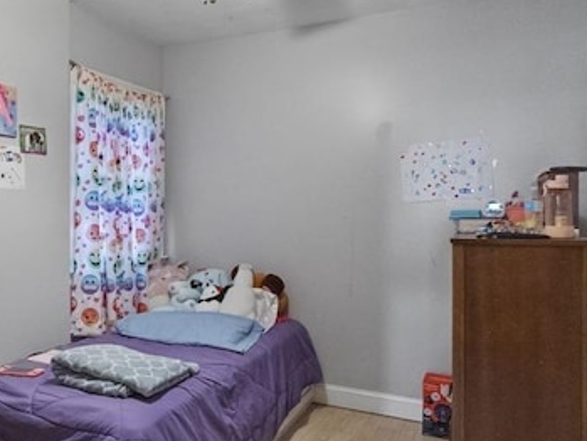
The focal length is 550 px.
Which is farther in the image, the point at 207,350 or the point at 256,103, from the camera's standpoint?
the point at 256,103

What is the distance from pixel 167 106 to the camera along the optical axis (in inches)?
160

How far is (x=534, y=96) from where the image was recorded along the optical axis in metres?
3.27

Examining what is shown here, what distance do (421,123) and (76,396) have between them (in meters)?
2.50

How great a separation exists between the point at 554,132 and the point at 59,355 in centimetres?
277

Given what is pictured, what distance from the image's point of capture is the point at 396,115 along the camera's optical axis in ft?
11.5

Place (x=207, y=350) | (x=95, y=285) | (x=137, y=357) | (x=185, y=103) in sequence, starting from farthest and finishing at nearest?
1. (x=185, y=103)
2. (x=95, y=285)
3. (x=207, y=350)
4. (x=137, y=357)

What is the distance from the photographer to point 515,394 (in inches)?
86.4

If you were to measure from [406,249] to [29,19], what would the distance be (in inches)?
98.2

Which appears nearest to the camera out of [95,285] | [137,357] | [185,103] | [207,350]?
[137,357]

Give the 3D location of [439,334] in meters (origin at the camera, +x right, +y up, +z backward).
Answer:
(0.84, -0.68, -3.37)

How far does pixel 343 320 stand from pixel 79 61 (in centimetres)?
229

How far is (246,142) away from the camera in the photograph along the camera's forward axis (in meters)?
3.84

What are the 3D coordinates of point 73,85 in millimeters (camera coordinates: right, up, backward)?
(-1302, 798, -3152)

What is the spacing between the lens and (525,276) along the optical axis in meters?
2.21

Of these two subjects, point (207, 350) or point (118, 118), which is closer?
point (207, 350)

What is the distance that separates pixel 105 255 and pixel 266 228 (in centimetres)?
110

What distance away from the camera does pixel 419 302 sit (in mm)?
3415

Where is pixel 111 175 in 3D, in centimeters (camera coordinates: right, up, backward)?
(-118, 29, -345)

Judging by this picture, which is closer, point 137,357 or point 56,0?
point 137,357

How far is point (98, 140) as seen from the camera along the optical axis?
10.9 ft

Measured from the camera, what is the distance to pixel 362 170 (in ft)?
11.7

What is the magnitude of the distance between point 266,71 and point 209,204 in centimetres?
98
